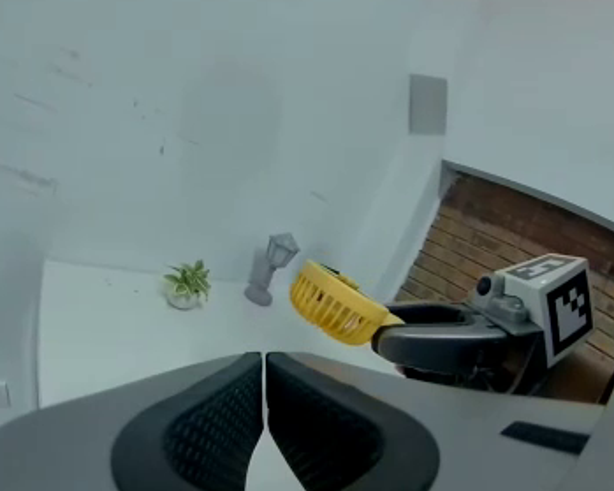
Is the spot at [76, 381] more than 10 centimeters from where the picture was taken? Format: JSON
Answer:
{"answer": true}
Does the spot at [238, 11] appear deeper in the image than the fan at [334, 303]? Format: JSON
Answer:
{"answer": true}
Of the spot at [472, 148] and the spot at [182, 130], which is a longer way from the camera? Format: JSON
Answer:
{"answer": "spot at [472, 148]"}
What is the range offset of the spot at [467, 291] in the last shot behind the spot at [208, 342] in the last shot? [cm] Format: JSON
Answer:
{"answer_cm": 57.5}
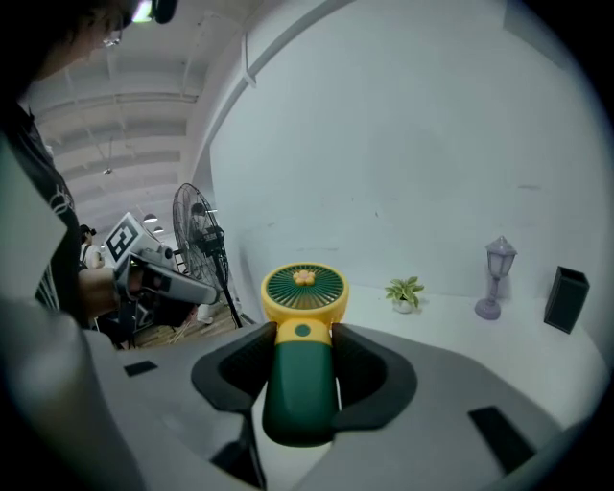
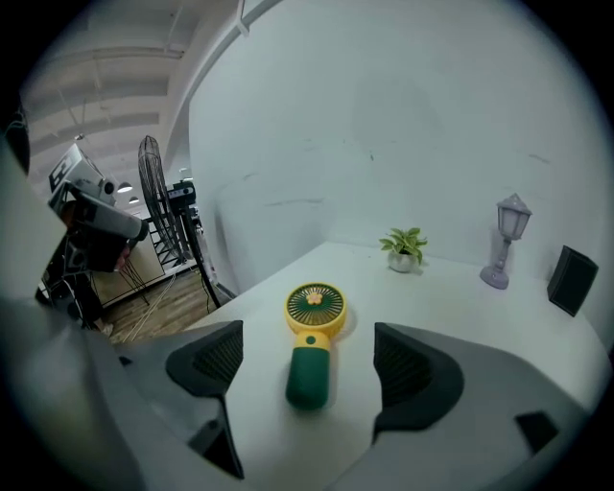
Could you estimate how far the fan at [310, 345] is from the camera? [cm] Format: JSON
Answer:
{"answer_cm": 12.4}
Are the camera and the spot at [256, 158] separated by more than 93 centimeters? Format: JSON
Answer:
{"answer": false}
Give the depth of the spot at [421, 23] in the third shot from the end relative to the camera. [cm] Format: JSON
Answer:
{"answer_cm": 80.1}
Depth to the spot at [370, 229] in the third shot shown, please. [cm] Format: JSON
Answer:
{"answer_cm": 39.6}
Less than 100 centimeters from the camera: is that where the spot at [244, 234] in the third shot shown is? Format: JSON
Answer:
{"answer": true}
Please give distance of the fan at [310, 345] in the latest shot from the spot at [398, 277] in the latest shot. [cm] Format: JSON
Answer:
{"answer_cm": 22.8}
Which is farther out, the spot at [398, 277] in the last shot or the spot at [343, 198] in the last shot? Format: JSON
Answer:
{"answer": "spot at [343, 198] in the last shot"}
